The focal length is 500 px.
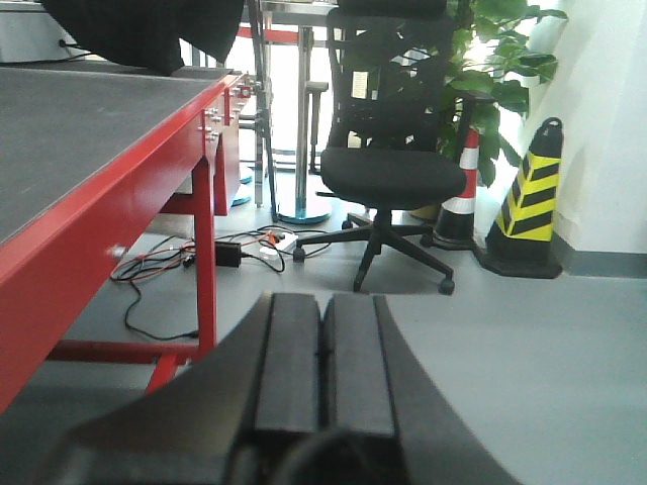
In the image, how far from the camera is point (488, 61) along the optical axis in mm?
2313

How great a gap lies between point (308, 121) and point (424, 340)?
1.118 meters

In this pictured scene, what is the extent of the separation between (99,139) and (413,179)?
1099 millimetres

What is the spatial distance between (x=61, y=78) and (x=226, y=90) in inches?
14.59

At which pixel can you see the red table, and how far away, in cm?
[121,212], 59.4 cm

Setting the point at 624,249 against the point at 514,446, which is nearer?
the point at 514,446

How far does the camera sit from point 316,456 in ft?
0.233

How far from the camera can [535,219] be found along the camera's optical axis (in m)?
1.968

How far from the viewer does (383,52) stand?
195.1cm

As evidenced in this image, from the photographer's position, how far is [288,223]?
237.9cm

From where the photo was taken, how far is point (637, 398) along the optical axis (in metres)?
1.362

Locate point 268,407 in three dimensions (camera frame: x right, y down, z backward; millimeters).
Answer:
(-7, 30, -78)

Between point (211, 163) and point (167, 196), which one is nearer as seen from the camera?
point (167, 196)

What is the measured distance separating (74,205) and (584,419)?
4.375 feet

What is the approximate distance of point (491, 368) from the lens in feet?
4.791

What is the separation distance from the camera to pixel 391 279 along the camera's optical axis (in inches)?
75.74

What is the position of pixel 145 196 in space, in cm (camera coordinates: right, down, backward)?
(-22.6, -2.9, -66.8)

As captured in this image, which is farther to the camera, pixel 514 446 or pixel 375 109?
pixel 375 109
